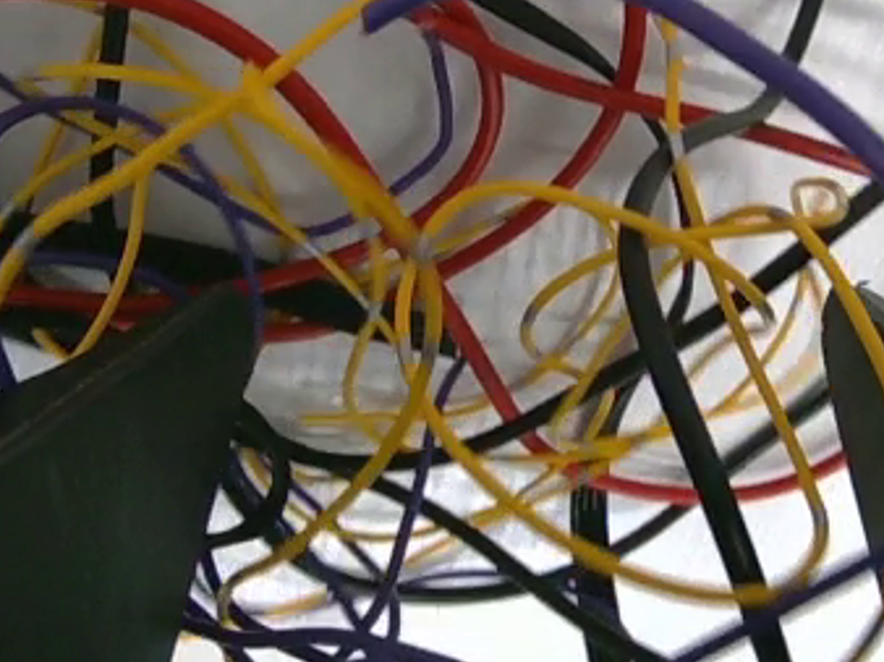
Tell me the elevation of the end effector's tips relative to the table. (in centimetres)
1.9 centimetres
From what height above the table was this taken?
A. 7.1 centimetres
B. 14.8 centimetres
B.
